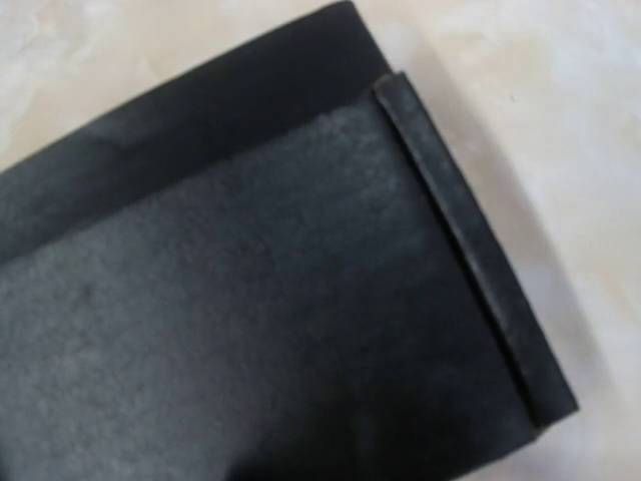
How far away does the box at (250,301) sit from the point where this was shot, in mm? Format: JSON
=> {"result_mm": 104}
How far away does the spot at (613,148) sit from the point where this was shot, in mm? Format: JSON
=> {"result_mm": 127}
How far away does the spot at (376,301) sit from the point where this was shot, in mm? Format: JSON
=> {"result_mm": 101}
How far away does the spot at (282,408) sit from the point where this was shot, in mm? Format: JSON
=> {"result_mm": 100}
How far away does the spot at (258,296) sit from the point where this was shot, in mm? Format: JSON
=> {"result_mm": 103}
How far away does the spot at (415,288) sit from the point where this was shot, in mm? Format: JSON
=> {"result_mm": 100}
